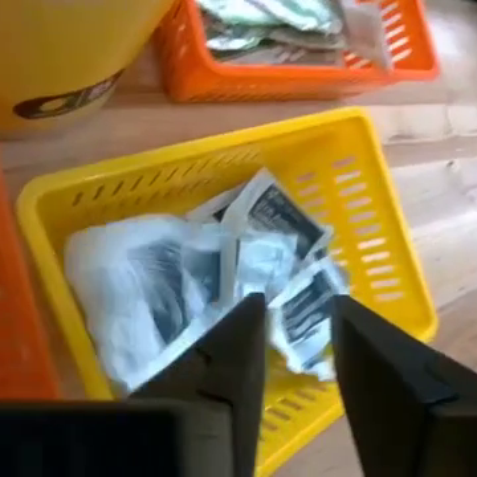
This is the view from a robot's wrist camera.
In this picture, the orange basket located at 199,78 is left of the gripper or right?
left
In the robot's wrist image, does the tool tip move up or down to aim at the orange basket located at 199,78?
up
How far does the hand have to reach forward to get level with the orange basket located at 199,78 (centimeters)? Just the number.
8.3
